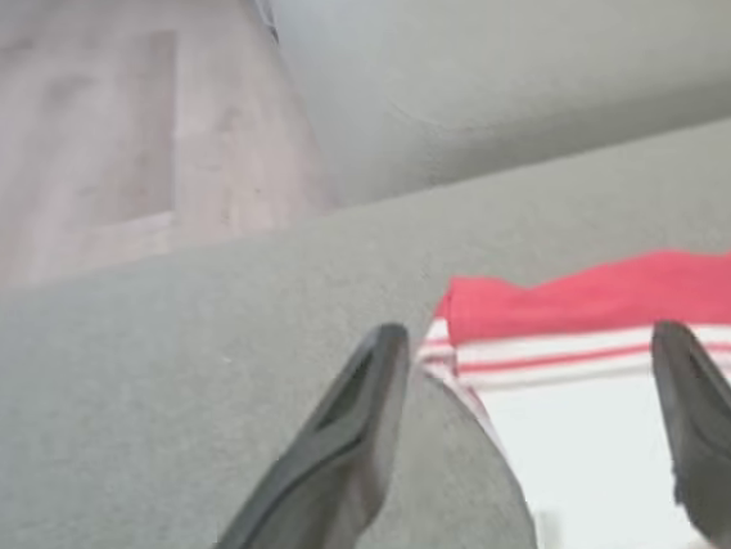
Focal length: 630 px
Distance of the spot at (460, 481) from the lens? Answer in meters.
That's 0.193 meters.

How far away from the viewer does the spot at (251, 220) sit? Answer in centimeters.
I'd say 109.6 centimeters.

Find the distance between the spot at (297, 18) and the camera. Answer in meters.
1.017 meters, roughly.

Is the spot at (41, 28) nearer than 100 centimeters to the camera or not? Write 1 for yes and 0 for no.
0

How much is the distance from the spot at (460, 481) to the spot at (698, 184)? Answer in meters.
Around 0.223 meters, point to point.

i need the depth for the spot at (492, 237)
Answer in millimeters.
The depth is 305 millimeters.

